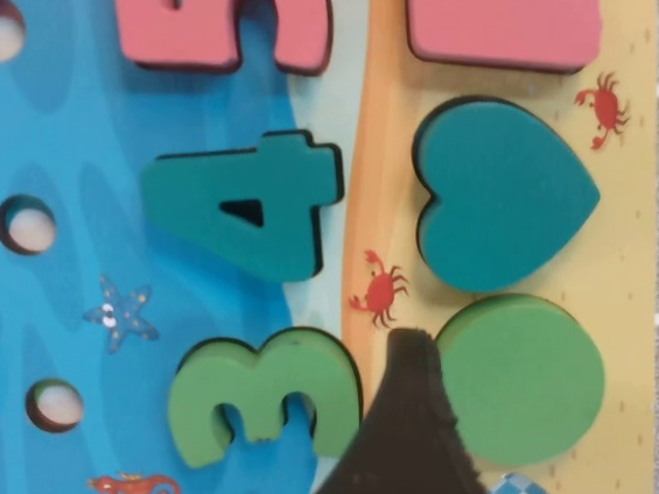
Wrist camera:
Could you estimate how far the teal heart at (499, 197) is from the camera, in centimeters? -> 13.4 cm.
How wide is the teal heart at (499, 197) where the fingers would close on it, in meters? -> 0.036 m.
